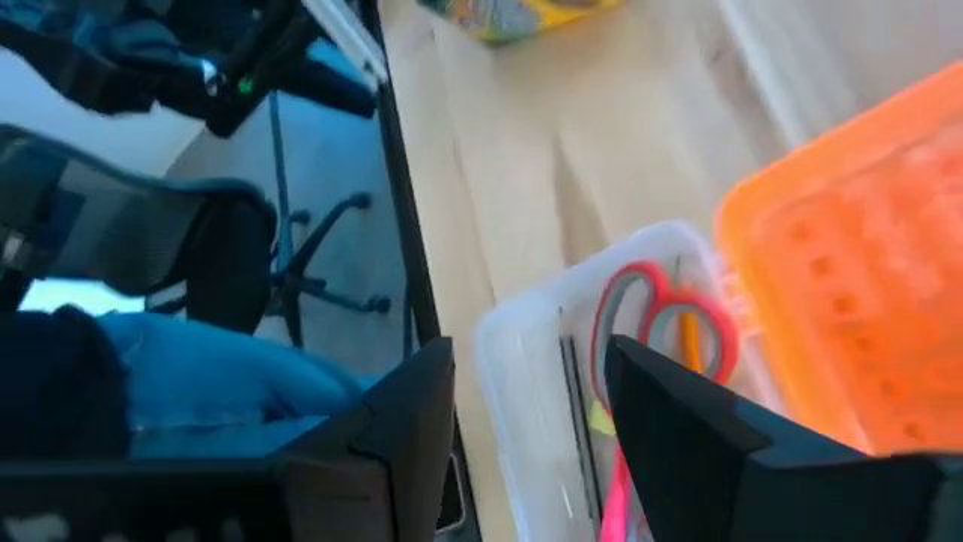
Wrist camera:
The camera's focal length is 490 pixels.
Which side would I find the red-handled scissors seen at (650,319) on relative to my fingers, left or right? Right
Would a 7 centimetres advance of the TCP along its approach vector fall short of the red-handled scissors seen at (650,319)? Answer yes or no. Yes
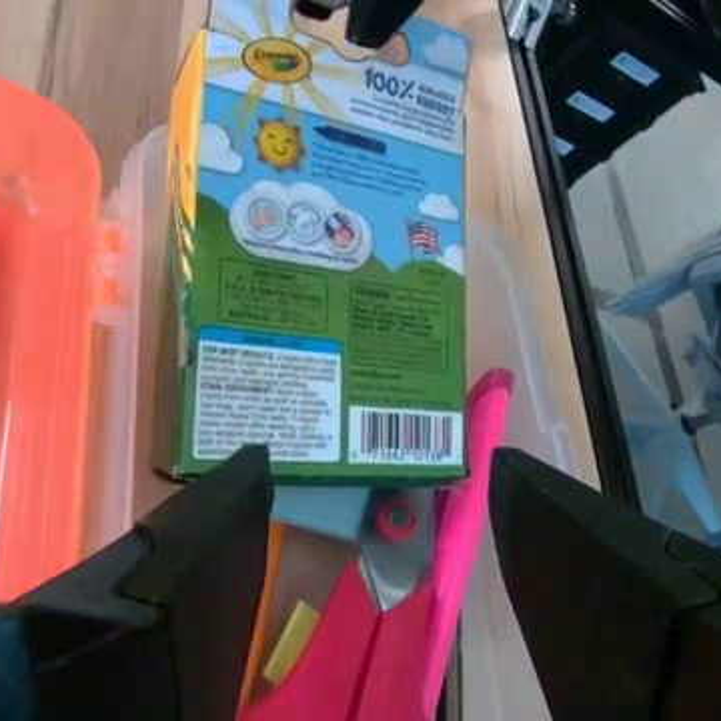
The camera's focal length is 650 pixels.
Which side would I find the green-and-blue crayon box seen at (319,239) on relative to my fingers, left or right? Left
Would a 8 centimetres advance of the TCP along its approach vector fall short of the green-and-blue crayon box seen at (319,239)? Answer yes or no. No
